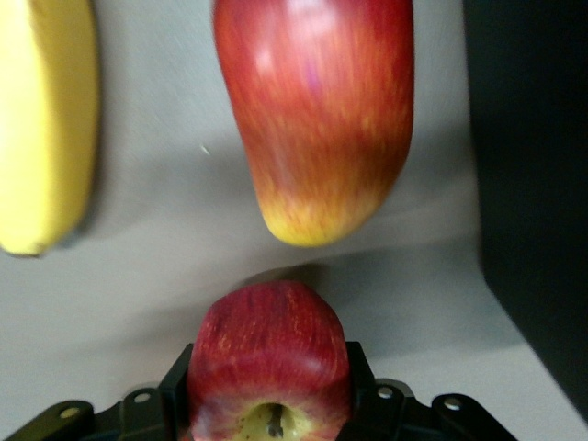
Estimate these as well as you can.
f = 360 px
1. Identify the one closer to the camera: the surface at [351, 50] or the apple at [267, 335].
Pretty sure it's the surface at [351, 50].
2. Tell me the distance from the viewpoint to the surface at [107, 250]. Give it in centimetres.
That's 17.9 cm.
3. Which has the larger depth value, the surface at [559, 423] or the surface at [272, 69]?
The surface at [559, 423], by depth.
